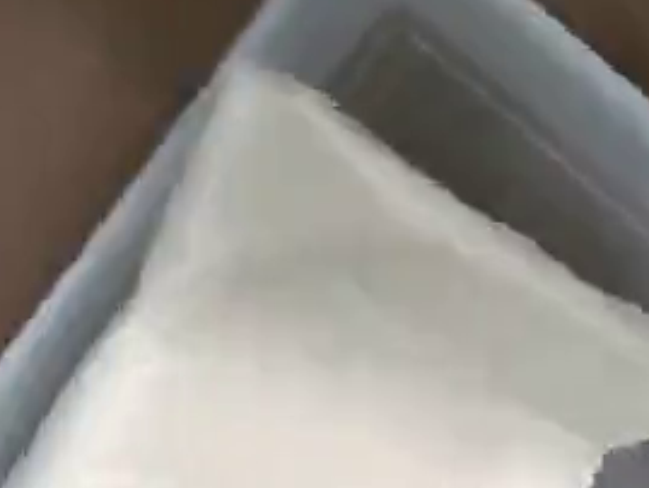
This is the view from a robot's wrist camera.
### Please tell me the depth of pixel 628,460 as seen from the camera.
~35.7 cm

### Please tell me the depth of pixel 235,22 as seen from the camera.
~36.6 cm

### Please tell me the depth of pixel 13,230 as seen from the camera.
~38.2 cm

### Please tell me the depth of pixel 570,179 as seen from the camera.
~35.4 cm

### Please tell me the depth of pixel 208,370 as seen from the camera.
~22.2 cm

### Please tell me the depth of pixel 254,281 as seen from the camera.
~22.2 cm

### Estimate the distance from the camera to pixel 394,394.
~22.7 cm

